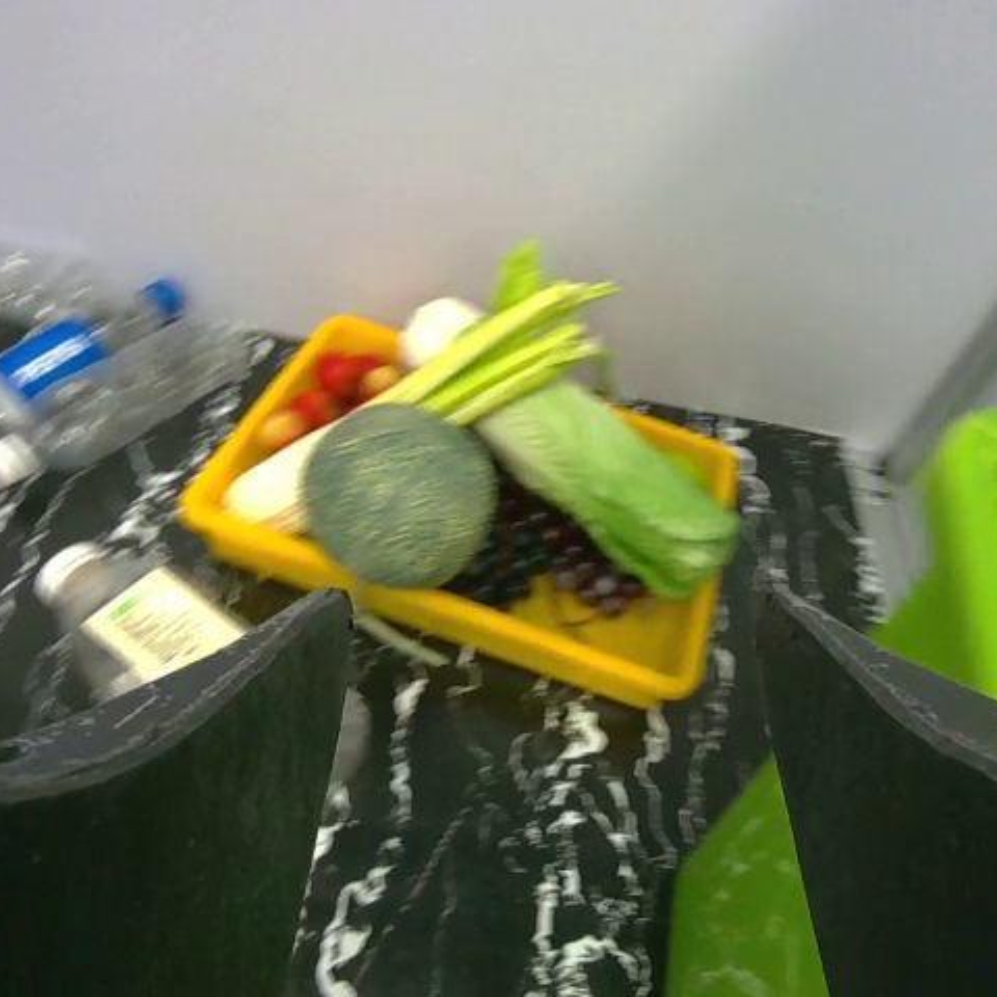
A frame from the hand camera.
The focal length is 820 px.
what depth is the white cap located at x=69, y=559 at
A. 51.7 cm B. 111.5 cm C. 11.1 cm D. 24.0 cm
A.
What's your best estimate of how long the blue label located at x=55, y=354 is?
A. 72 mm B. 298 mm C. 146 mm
A.
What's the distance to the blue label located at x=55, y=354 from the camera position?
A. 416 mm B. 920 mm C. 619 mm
C.
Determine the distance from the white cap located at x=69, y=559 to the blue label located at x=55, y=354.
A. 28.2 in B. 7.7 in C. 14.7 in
B.
